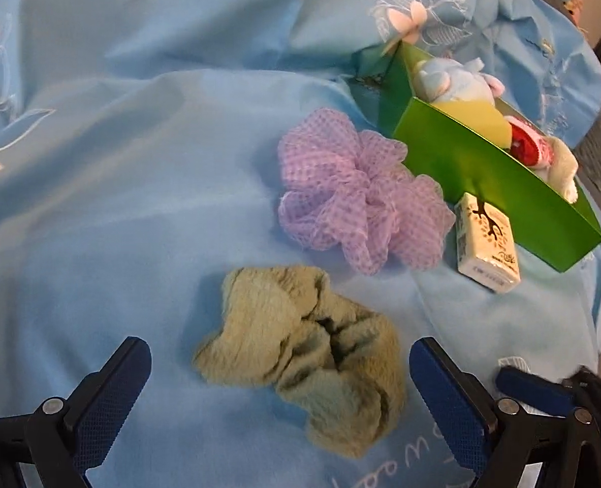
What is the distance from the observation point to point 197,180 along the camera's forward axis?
0.190 metres

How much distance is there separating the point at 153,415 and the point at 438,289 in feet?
0.599

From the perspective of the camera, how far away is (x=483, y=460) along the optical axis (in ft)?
0.179

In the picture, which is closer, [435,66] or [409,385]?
[409,385]

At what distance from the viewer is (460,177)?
0.230 meters

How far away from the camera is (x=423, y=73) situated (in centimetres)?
28.7

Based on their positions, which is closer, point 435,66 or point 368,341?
point 368,341

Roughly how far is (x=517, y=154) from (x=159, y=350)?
0.330m

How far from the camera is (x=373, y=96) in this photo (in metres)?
0.331

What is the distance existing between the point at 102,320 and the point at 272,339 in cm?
8.4

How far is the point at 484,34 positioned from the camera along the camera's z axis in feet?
1.250

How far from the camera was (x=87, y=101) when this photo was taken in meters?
0.173

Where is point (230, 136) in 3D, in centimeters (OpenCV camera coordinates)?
(-5.1, -8.1, 22.0)

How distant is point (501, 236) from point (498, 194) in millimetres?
41

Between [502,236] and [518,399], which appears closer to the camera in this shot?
[518,399]

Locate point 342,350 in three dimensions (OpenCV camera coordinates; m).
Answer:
(0.020, 0.049, 0.138)

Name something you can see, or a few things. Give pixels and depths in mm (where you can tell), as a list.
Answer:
- small tissue pack [487,242]: 202 mm
- purple mesh bath puff [359,191]
- green box [496,176]: 217 mm
- blue bedsheet [105,207]: 159 mm
- crumpled pale green towel [309,359]: 123 mm

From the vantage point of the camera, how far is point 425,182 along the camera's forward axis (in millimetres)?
190
